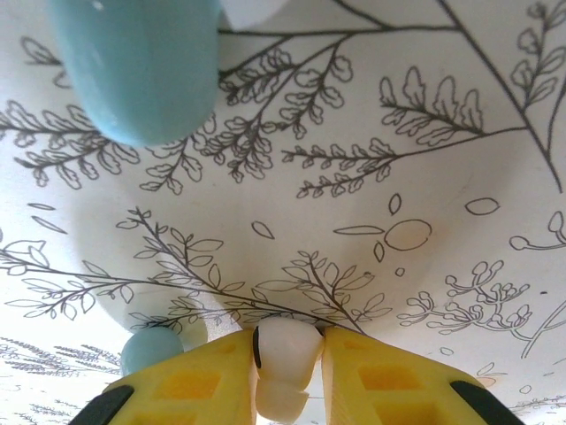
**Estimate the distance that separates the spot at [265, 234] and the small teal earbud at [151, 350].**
~3.9 cm

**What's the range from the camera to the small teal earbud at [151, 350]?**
~7.6 cm

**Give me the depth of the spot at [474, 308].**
~8.7 cm

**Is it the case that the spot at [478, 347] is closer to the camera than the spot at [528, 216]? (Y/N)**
N

